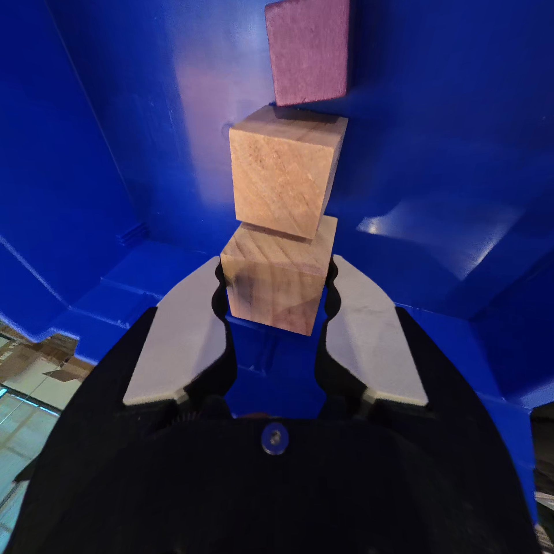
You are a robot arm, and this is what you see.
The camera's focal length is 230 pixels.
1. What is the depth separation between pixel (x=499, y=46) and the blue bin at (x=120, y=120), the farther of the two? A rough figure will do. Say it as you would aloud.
Fifty-eight millimetres
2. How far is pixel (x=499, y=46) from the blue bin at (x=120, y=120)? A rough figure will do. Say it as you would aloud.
One hundred seventy-six millimetres
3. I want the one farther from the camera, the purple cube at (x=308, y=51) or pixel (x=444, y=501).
The purple cube at (x=308, y=51)
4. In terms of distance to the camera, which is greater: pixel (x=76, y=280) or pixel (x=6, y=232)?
Pixel (x=76, y=280)
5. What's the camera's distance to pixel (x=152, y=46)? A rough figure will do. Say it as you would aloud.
One hundred six millimetres
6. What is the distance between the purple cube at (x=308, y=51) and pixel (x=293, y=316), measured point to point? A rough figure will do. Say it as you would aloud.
One hundred six millimetres
